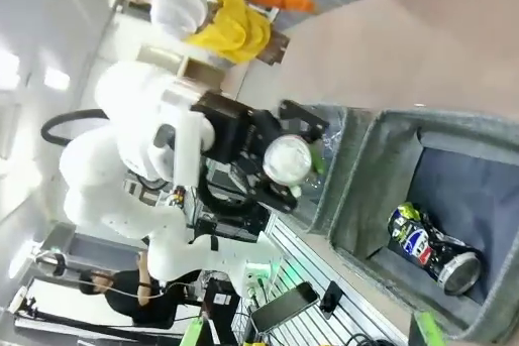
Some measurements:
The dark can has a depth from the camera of thirty-seven centimetres.
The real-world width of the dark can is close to five centimetres.
